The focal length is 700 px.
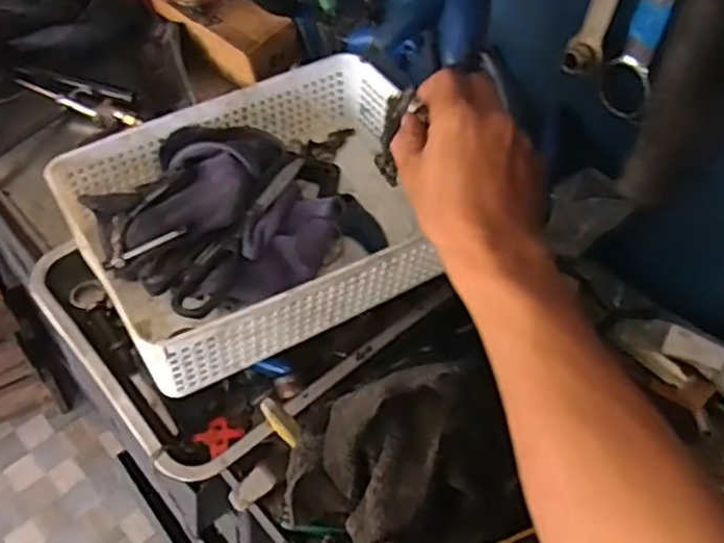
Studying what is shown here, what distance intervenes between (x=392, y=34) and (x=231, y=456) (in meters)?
0.373

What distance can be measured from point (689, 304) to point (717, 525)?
41.9cm

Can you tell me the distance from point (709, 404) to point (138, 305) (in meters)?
0.543

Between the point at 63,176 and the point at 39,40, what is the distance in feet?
1.344

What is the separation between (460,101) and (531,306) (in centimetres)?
13.2

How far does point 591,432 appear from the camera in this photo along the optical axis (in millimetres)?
333

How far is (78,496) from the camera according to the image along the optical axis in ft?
4.725

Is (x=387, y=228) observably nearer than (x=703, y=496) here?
No

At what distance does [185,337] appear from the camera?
0.494 m

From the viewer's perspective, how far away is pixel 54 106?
89.1cm

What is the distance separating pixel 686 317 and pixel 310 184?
38.1cm

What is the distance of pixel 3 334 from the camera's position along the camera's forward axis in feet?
4.352

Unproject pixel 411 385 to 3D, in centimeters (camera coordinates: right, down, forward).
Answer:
(3.7, 8.6, 53.5)

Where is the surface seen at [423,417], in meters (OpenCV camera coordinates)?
(0.048, 0.113, 0.549)

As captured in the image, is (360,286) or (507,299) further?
(360,286)

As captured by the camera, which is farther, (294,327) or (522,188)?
(294,327)

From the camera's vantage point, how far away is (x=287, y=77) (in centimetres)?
69.2

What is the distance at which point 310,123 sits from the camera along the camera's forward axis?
0.739 meters

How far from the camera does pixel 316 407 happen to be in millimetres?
612

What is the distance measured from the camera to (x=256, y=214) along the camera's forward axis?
2.010 feet

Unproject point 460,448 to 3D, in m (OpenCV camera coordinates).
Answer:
(0.077, 0.140, 0.561)

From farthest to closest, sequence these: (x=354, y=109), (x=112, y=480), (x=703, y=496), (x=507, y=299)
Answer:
(x=112, y=480) → (x=354, y=109) → (x=507, y=299) → (x=703, y=496)

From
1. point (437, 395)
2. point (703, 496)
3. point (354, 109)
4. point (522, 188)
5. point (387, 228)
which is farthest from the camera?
point (354, 109)
